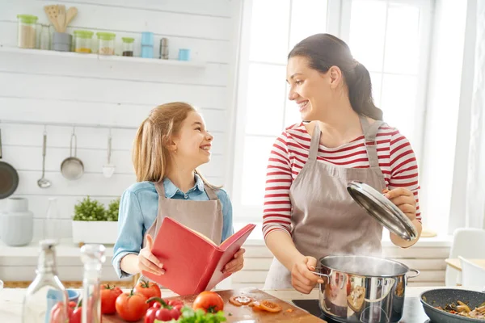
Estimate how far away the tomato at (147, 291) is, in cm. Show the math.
Edge pixels: (134, 290), (160, 290)
Real size ~ 6.5 cm
Size in the image = 160 - 134 = 26 px
Focal length ~ 510 px
Distance from the camera = focal length * real size / size in the image = 510 * 6.5 / 26 = 127.5 cm
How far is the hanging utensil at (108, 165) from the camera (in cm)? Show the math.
Edge pixels: (110, 130), (110, 177)
Real size ~ 27.9 cm
Size in the image = 177 - 130 = 47 px
Distance from the camera = focal length * real size / size in the image = 510 * 27.9 / 47 = 302.7 cm
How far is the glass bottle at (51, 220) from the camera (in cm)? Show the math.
Edge pixels: (53, 197), (51, 239)
Real size ~ 25.3 cm
Size in the image = sqrt((53 - 51)**2 + (239 - 197)**2) = 42 px
Distance from the camera = focal length * real size / size in the image = 510 * 25.3 / 42 = 307.2 cm
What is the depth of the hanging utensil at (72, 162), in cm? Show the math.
Edge pixels: (72, 130), (83, 173)
Real size ~ 26.3 cm
Size in the image = sqrt((83 - 72)**2 + (173 - 130)**2) = 44 px
Distance from the camera = focal length * real size / size in the image = 510 * 26.3 / 44 = 304.8 cm
